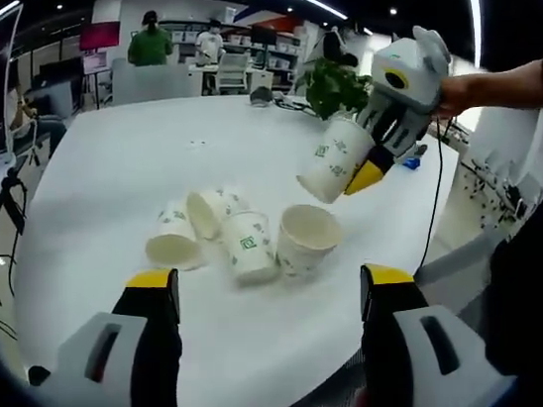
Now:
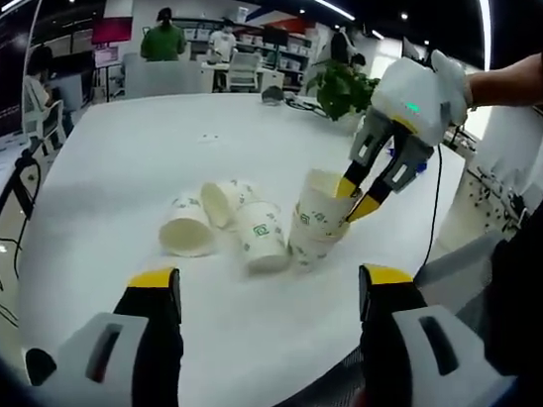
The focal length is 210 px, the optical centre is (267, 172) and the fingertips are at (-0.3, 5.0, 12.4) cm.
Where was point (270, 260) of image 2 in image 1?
[259, 273]
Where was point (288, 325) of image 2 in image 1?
[281, 336]
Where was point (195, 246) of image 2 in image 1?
[183, 259]
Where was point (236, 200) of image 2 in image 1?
[222, 211]
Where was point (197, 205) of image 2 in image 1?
[182, 218]
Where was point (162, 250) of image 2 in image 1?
[150, 263]
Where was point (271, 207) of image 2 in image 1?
[259, 217]
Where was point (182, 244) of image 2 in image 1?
[169, 258]
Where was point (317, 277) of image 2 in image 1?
[308, 288]
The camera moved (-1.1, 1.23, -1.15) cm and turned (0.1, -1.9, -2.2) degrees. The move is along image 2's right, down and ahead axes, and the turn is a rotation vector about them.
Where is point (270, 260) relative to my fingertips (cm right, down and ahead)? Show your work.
In image 1: (259, 273)
Lens distortion: too large to triangulate
Estimated depth ≈ 25.4 cm
Right of the camera ≈ 0.4 cm
Down from the camera ≈ 11.3 cm
From the fingertips = (right, down, depth) - fingertips = (0.4, 11.3, 25.4) - (-0.3, 5.0, 12.4) = (0.7, 6.3, 13.0) cm
Would closing now pinch that exact spot? no
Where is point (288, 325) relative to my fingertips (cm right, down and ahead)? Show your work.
In image 1: (281, 336)
Lens distortion: too large to triangulate
Estimated depth ≈ 20.7 cm
Right of the camera ≈ 2.6 cm
Down from the camera ≈ 18.7 cm
From the fingertips = (right, down, depth) - fingertips = (2.6, 18.7, 20.7) - (-0.3, 5.0, 12.4) = (2.9, 13.7, 8.3) cm
Would closing now pinch that exact spot? no
